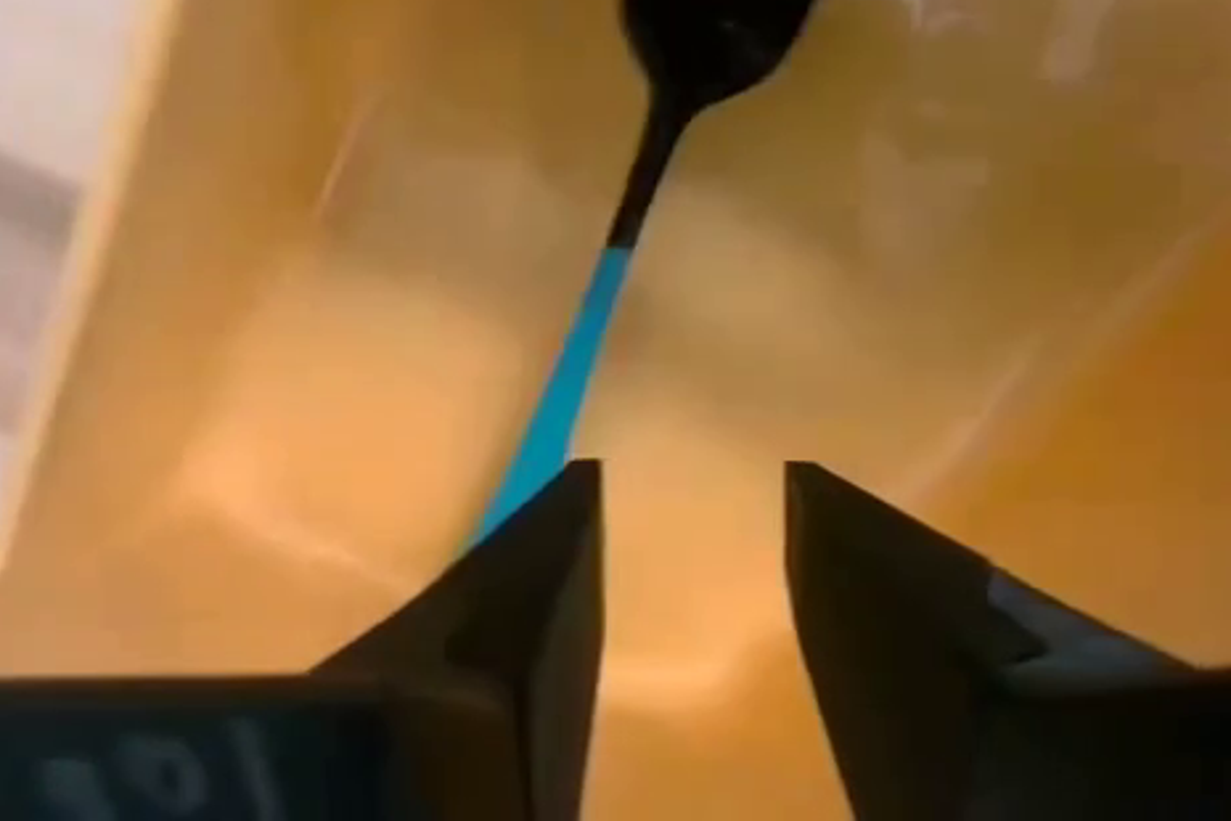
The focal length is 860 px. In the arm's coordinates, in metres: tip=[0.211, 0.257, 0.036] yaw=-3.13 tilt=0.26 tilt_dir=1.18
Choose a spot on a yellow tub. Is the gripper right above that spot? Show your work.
Yellow tub: pixel (1084, 266)
Where the gripper would land: (710, 322)
Offset right in the picture ~ 0.058 m
Offset up in the picture ~ 0.012 m
Picture right, in the arm's axes = (cos(yaw), sin(yaw)) = (cos(-3.13), sin(-3.13)) = (-1.000, -0.012)
Picture up, in the arm's axes = (-sin(yaw), cos(yaw)) = (0.012, -1.000)
Move = offset right * picture right + offset up * picture up = 0.058 * (-1.000, -0.012) + 0.012 * (0.012, -1.000) = (-0.058, -0.013) m
Goal = tip + move = (0.211, 0.257) + (-0.058, -0.013) = (0.153, 0.244) m
Distance to move = sqrt((-0.058)**2 + (-0.013)**2) = 0.059 m
Lined up (within 0.02 m)? 0.059 >= 0.02, so no
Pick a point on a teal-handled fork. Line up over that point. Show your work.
Teal-handled fork: pixel (710, 30)
Where the gripper would land: (710, 322)
Offset right in the picture ~ -0.002 m
Offset up in the picture ~ 0.047 m
Picture right, in the arm's axes = (cos(yaw), sin(yaw)) = (cos(-3.13), sin(-3.13)) = (-1.000, -0.012)
Picture up, in the arm's axes = (-sin(yaw), cos(yaw)) = (0.012, -1.000)
Move = offset right * picture right + offset up * picture up = -0.002 * (-1.000, -0.012) + 0.047 * (0.012, -1.000) = (0.003, -0.047) m
Goal = tip + move = (0.211, 0.257) + (0.003, -0.047) = (0.214, 0.210) m
Distance to move = sqrt(0.003**2 + (-0.047)**2) = 0.047 m
Lined up to begin with (within 0.02 m)? 0.047 >= 0.02, so no
